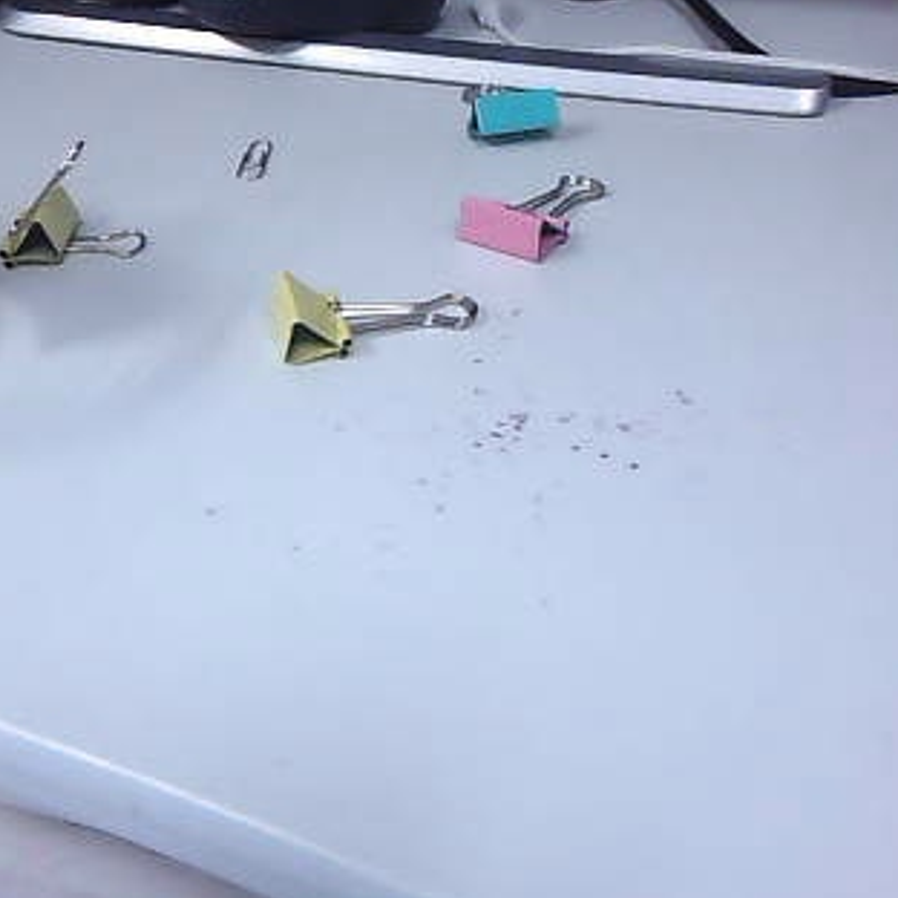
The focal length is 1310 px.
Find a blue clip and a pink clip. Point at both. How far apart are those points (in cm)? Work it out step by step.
Blue clip: pixel (505, 116), depth ~ 39.6 cm
Pink clip: pixel (522, 231), depth ~ 34.0 cm
Gap in the image plane ~ 4.5 cm
Depth gap = 39.6 - 34.0 = 5.6 cm
Total distance = sqrt(gap in the image plane**2 + depth gap**2) = sqrt(4.5**2 + 5.6**2) = 7.2 cm
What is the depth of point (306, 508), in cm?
26.2
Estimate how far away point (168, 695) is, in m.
0.22
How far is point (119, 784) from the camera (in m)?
0.21
